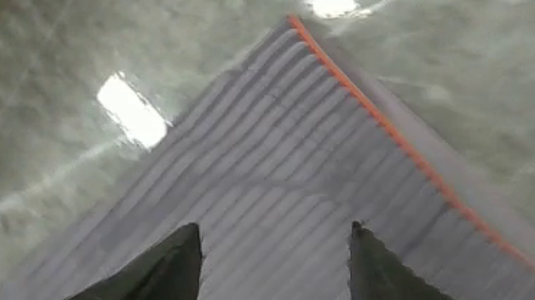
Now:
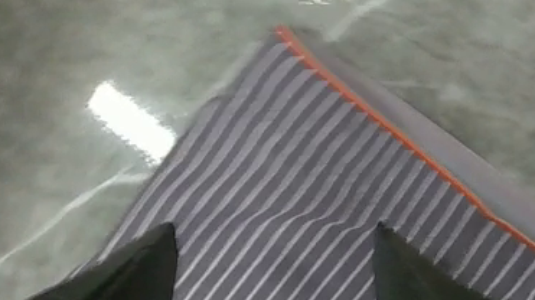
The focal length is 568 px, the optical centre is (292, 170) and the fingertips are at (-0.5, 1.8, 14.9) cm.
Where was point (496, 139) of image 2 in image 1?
[470, 137]
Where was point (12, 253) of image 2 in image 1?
[27, 193]
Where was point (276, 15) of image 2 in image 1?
[288, 7]
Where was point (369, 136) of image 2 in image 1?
[359, 120]
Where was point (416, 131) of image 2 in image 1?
[400, 121]
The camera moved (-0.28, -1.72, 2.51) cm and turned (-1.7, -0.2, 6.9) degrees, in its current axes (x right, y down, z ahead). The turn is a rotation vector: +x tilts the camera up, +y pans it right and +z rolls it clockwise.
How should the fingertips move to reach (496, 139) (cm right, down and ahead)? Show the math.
In image 1: (470, 137)
Lens distortion: small
Corrected for the turn = (470, 137) rotated by (1.7, 0.2, -6.9) degrees = (466, 99)
Parallax in y = 99 − 139 = -40 px
Pixels from centre = 99 − 170 = -71 px
Depth = (focal length × move down − pixels from centre × move ahead) / parallax = (568 × (-1.72) − (-71) × 2.51) / (-40) = (-976.96 − (-178.21)) / (-40) = -798.75 / (-40) = 20.0 cm
Right of the camera = (x − centre x) × depth / focal length = (496 − 292) × 20.0 / 568 = 7.2 cm
Down from the camera = (y − centre y) × depth / focal length = (139 − 170) × 20.0 / 568 = -1.1 cm
Offset = (right, down, depth) − fingertips = (7.2, -1.1, 20.0) − (-0.5, 1.8, 14.9) = (7.7, -2.9, 5.1) cm
Between the fingers? no
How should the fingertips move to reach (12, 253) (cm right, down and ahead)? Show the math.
In image 1: (27, 193)
Lens distortion: small
Corrected for the turn = (27, 193) rotated by (1.7, 0.2, -6.9) degrees = (33, 208)
Parallax in y = 208 − 253 = -45 px
Pixels from centre = 208 − 170 = 38 px
Depth = (focal length × move down − pixels from centre × move ahead) / parallax = (568 × (-1.72) − 38 × 2.51) / (-45) = (-976.96 − 95.38) / (-45) = -1072.34 / (-45) = 23.8 cm
Right of the camera ≈ -11.9 cm
Down from the camera ≈ 3.5 cm
Offset = (right, down, depth) − fingertips = (-11.9, 3.5, 23.8) − (-0.5, 1.8, 14.9) = (-11.4, 1.7, 8.9) cm
Between the fingers? no
